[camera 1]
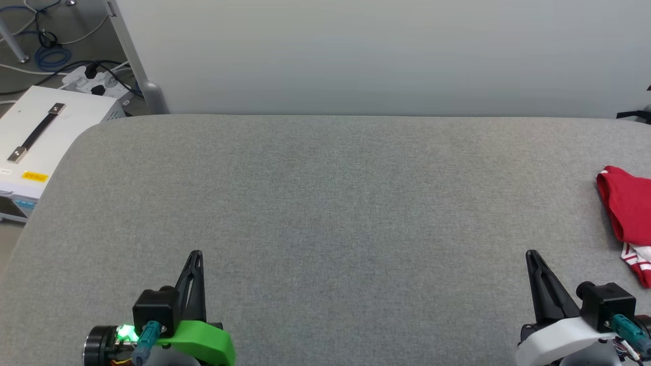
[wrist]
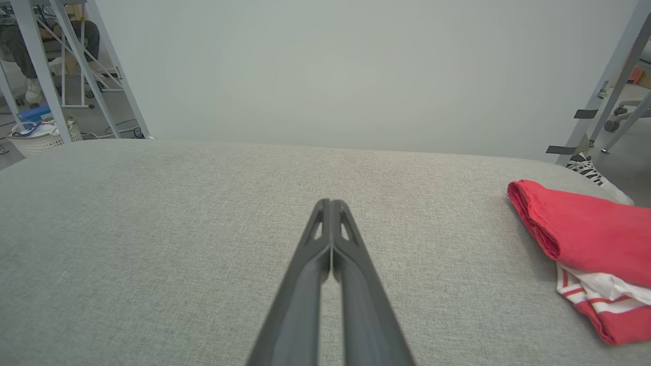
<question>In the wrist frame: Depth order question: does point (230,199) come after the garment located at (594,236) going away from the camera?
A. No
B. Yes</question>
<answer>B</answer>
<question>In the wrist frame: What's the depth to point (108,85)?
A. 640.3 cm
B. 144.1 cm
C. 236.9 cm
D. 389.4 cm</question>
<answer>C</answer>
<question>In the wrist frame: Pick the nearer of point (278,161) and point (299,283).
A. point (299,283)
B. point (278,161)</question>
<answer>A</answer>
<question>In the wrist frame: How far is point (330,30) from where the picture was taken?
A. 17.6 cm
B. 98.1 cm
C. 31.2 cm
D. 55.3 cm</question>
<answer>D</answer>
